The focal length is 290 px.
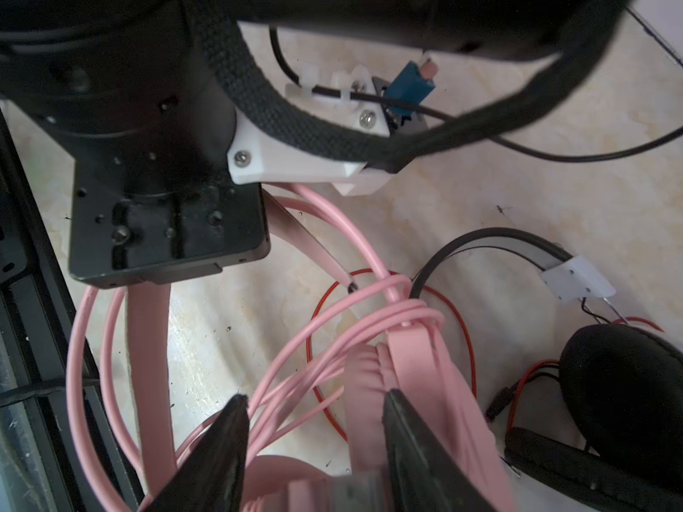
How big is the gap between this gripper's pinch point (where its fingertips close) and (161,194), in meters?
0.087

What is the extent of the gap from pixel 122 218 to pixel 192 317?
0.626ft

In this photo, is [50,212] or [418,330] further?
[50,212]

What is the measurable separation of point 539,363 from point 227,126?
12.34 inches

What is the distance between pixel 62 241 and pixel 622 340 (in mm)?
484

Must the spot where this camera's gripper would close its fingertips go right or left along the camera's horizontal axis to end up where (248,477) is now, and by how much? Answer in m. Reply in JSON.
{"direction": "left", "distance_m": 0.029}

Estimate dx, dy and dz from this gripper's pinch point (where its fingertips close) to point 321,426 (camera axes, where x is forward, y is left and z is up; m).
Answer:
(0.163, 0.009, -0.094)

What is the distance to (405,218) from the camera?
301mm

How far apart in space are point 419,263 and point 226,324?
196 mm

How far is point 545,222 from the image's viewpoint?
31.6cm

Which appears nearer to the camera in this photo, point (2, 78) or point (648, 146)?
point (2, 78)

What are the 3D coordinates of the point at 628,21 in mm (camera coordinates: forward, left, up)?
(378, -352, 272)

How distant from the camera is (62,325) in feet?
0.826

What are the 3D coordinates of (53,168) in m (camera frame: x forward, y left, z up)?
(0.272, 0.305, 0.087)

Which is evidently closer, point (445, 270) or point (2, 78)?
point (2, 78)

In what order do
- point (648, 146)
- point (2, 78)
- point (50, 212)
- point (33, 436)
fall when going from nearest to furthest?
point (2, 78), point (33, 436), point (50, 212), point (648, 146)

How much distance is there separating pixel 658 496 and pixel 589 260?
19.0 cm

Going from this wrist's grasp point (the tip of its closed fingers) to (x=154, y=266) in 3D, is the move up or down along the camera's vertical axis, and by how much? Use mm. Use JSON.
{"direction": "up", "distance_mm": 43}

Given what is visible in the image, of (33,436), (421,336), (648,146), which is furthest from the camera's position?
(648,146)

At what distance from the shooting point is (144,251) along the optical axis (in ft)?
0.310

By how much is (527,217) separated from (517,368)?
0.463 ft

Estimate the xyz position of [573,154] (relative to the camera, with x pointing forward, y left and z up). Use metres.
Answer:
(0.334, -0.251, 0.105)

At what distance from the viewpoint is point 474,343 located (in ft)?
0.940

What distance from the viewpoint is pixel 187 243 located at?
0.322ft

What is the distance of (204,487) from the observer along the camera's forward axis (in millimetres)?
61

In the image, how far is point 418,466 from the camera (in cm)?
7.2

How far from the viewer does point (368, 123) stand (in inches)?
4.70
